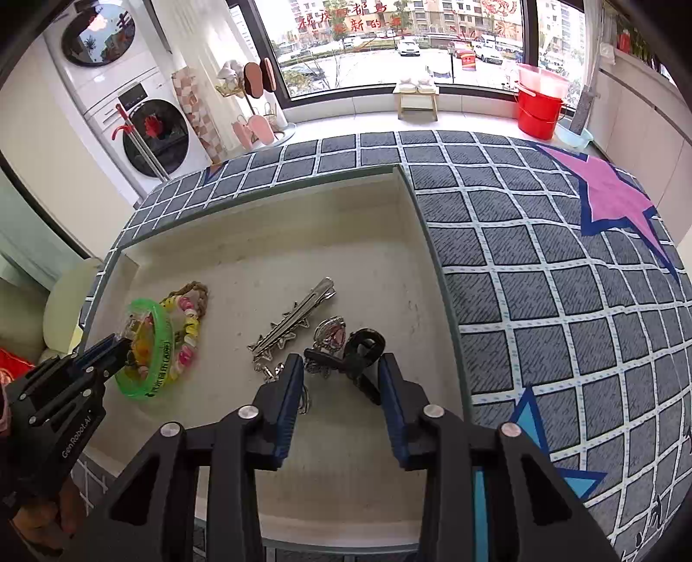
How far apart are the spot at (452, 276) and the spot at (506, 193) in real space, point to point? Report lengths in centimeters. 10.4 cm or so.
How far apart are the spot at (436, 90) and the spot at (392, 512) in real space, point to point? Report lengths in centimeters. 176.3 cm or so.
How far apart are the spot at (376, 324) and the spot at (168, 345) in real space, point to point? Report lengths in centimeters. 13.2 cm or so.
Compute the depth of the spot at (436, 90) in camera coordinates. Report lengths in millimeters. The spot at (436, 90) sits about 1139 mm away.
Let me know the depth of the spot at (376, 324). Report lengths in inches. About 5.7 in from the camera.
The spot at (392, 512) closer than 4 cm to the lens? No
